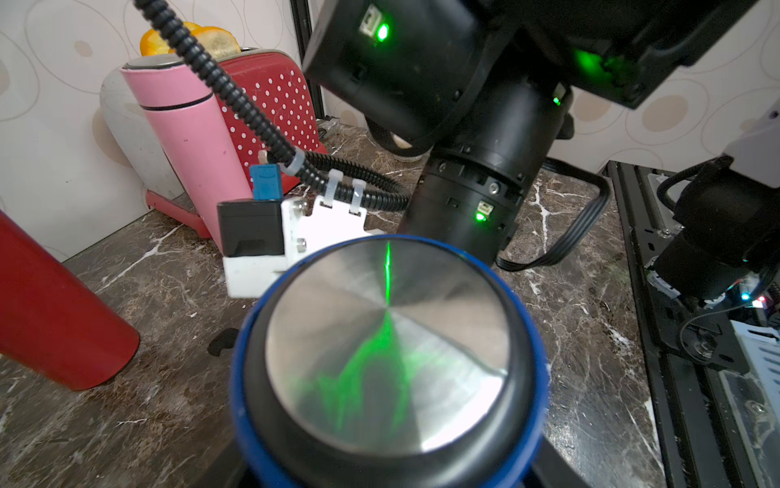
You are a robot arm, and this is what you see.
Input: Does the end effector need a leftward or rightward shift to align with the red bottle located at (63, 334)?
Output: left
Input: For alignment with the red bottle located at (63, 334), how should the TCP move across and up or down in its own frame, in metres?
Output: left by 0.275 m and down by 0.082 m
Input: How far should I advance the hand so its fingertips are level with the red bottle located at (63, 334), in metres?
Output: 0.112 m
